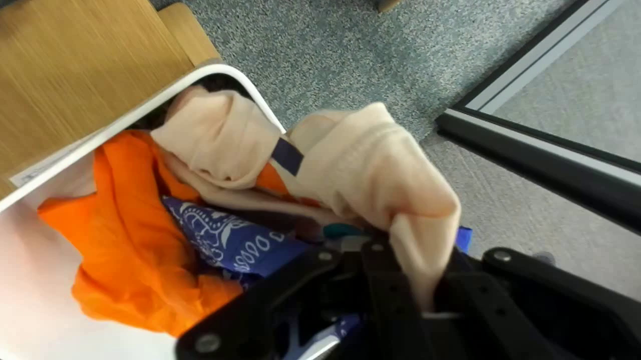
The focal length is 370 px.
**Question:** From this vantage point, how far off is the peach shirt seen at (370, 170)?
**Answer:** The estimated depth of the peach shirt seen at (370, 170) from the camera is 5.5 inches.

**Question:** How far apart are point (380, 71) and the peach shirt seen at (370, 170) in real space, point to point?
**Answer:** Point (380, 71) and the peach shirt seen at (370, 170) are 41.0 inches apart.

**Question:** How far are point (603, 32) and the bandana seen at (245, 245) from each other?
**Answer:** The distance separating point (603, 32) and the bandana seen at (245, 245) is roughly 59.4 inches.

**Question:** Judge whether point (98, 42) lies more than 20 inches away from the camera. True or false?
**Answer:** False

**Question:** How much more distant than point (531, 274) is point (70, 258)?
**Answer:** How much farther point (70, 258) is than point (531, 274) from the camera: 10.3 inches.

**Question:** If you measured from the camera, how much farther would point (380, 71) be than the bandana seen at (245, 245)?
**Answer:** Relative to the bandana seen at (245, 245), point (380, 71) is further back by 37.3 inches.

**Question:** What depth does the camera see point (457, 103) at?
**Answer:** The depth at point (457, 103) is 47.5 inches.

